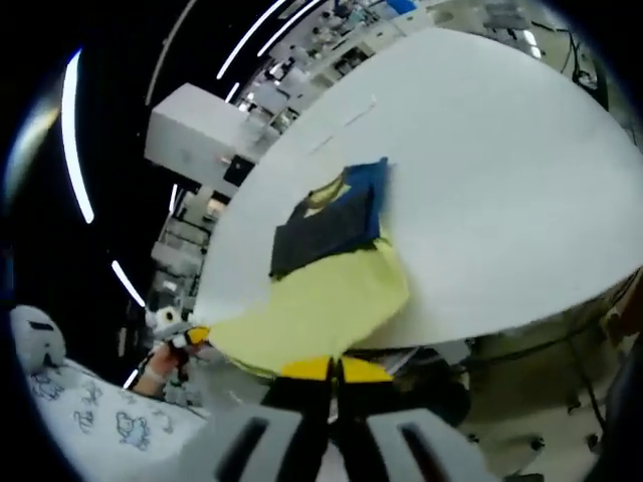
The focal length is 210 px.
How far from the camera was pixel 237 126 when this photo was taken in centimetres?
256.3

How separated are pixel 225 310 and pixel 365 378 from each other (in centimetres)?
81.3

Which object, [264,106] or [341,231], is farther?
[264,106]

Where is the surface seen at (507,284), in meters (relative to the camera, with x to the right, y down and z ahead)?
(0.175, 0.027, 0.154)

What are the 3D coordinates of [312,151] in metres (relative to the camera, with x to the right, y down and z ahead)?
(-0.062, -0.353, 0.634)

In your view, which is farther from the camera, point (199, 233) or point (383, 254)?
point (199, 233)

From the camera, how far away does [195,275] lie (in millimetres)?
5088

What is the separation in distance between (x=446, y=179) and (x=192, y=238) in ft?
21.65

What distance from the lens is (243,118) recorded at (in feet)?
8.76

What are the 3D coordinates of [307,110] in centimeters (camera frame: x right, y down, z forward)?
(-13.3, -82.6, 97.2)

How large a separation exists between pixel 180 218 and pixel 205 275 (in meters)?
5.21

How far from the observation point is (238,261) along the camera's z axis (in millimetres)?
807

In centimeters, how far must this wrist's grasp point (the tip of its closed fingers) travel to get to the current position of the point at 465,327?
13.5

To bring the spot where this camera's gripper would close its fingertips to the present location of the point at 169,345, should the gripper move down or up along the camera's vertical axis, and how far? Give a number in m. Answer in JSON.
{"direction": "down", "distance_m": 0.151}

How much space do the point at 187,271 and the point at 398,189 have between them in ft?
20.42

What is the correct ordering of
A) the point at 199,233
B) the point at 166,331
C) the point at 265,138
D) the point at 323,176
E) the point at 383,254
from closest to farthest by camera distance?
the point at 383,254
the point at 166,331
the point at 323,176
the point at 265,138
the point at 199,233

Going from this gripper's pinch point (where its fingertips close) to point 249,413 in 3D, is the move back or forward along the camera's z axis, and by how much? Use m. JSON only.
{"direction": "back", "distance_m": 0.073}

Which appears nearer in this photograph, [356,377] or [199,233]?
[356,377]

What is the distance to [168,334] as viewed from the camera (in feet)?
1.17

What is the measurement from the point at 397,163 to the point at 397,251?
16.8cm

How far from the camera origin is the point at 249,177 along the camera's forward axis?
139.7 cm

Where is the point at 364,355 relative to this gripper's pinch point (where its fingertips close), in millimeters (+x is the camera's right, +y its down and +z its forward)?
(32, 76, 131)

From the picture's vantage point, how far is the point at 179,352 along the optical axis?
372 millimetres

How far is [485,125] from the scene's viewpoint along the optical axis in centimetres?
20.8

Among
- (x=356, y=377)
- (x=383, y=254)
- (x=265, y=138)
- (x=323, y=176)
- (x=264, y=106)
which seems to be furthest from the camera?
(x=265, y=138)

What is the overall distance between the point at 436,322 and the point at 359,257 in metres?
0.15

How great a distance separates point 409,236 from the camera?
0.27 metres
